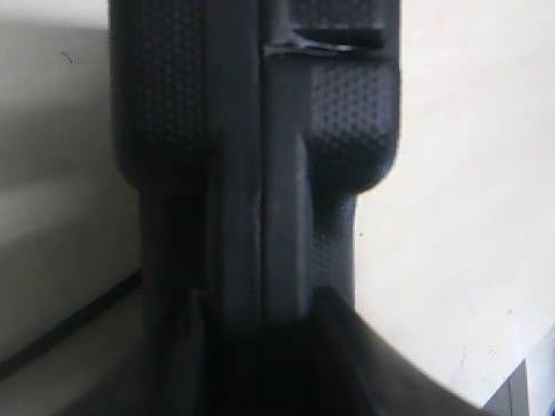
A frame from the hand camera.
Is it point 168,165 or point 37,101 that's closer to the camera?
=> point 168,165
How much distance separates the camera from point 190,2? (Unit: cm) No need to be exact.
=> 11 cm
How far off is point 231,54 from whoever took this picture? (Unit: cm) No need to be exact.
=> 11 cm
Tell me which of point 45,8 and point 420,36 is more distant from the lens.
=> point 420,36
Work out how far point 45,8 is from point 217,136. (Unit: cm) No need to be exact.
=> 20 cm
